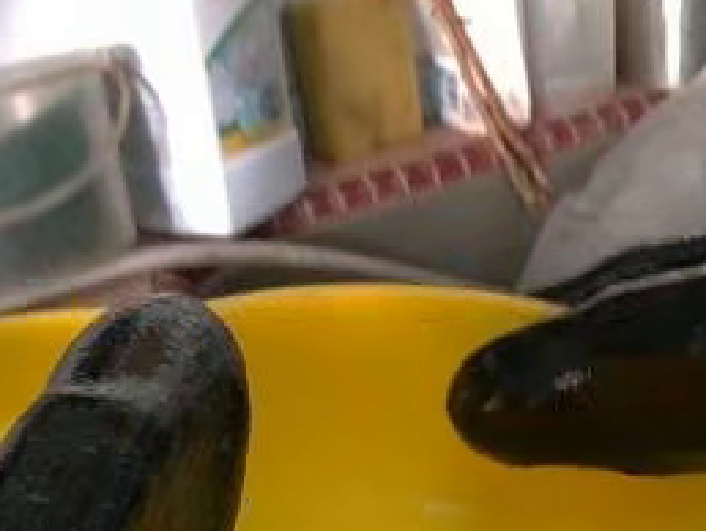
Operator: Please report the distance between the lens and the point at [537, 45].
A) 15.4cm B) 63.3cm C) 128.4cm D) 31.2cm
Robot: B
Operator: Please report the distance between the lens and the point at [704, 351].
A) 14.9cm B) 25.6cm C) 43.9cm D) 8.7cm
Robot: A
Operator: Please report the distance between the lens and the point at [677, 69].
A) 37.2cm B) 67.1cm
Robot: B
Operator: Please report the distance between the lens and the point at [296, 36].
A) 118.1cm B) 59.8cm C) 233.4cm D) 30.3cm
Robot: B
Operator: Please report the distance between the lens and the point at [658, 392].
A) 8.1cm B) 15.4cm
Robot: B
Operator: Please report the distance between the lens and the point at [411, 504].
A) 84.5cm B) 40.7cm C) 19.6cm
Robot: C
